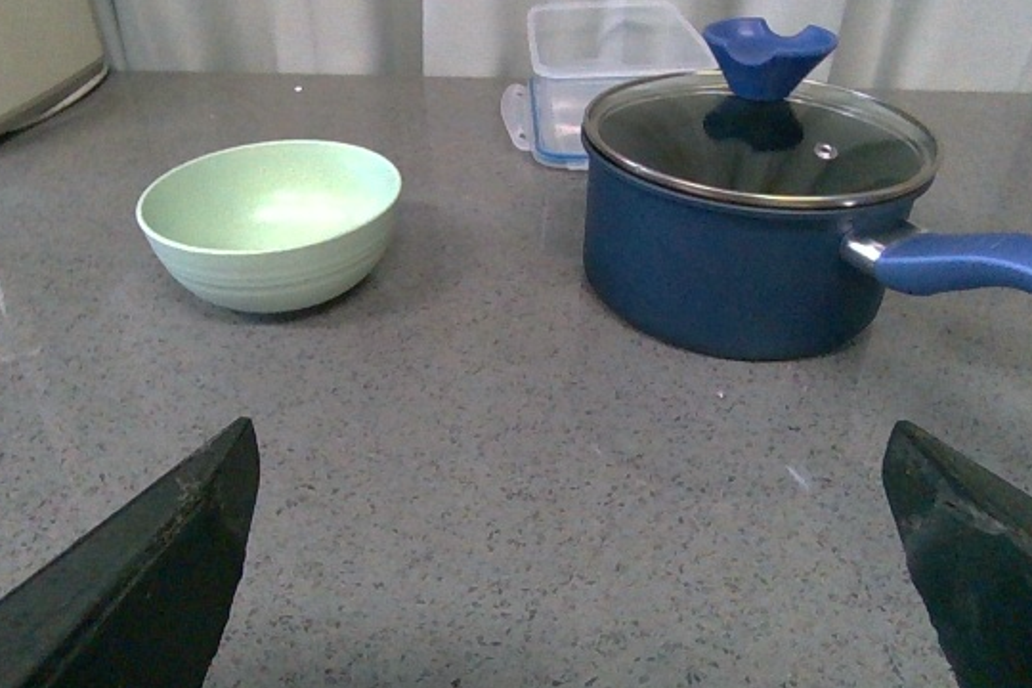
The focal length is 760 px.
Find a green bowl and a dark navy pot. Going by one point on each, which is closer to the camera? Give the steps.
Green bowl: pixel (268, 224), depth ≈ 44.5 cm
Dark navy pot: pixel (759, 211), depth ≈ 30.3 cm
Comparison: 30.3 < 44.5
Closer: dark navy pot
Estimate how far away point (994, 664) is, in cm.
8.1
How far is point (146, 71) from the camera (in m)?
0.758
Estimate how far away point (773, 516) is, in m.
0.276
